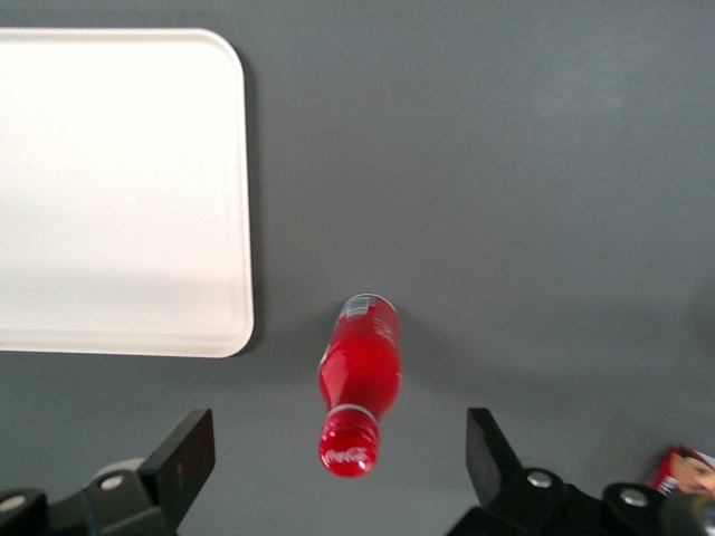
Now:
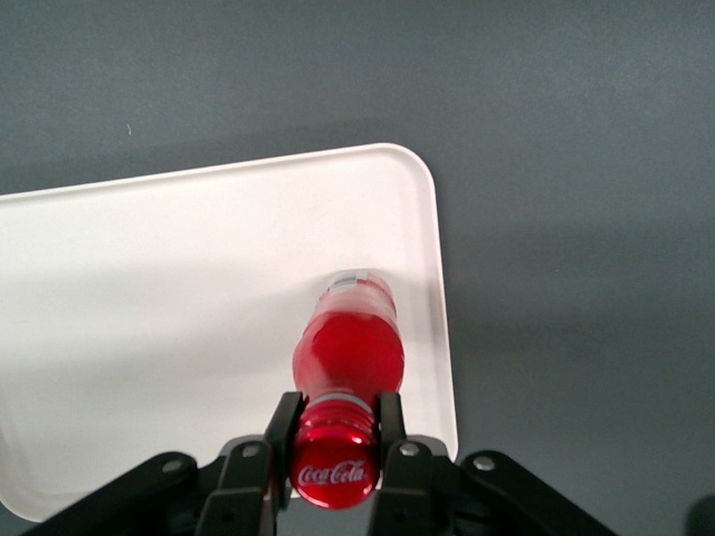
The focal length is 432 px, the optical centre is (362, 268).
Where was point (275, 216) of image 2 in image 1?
[104, 89]
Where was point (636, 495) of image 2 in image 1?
[410, 401]
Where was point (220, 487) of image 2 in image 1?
on the gripper
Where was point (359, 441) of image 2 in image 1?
moved
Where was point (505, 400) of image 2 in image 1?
[295, 290]
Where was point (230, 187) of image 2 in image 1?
[67, 57]
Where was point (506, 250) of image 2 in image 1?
[301, 149]
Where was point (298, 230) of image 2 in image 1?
[123, 105]
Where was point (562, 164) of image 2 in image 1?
[352, 77]
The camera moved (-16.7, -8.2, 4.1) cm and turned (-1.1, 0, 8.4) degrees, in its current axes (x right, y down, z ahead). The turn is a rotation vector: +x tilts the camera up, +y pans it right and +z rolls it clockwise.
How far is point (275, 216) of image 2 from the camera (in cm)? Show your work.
In image 1: (104, 89)
Lens distortion: small
Corrected for the turn = (104, 89) rotated by (1.1, 0, -8.4) degrees = (78, 119)
Disparity in x = 78 - 275 = -197 px
Pixels from centre = 78 - 362 = -284 px
Depth = (focal length * move right - pixels from centre * move ahead) / disparity = (432 * (-16.7) - (-284) * 4.1) / (-197) = (-7214.4 - (-1164.4)) / (-197) = -6050 / (-197) = 30.7 cm
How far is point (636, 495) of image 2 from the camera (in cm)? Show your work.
In image 1: (410, 401)
Lens distortion: small
Corrected for the turn = (410, 401) rotated by (1.1, 0, -8.4) degrees = (428, 384)
Disparity in x = 428 - 636 = -208 px
Pixels from centre = 428 - 362 = 66 px
Depth = (focal length * move right - pixels from centre * move ahead) / disparity = (432 * (-16.7) - 66 * 4.1) / (-208) = (-7214.4 - 270.6) / (-208) = -7485 / (-208) = 36.0 cm
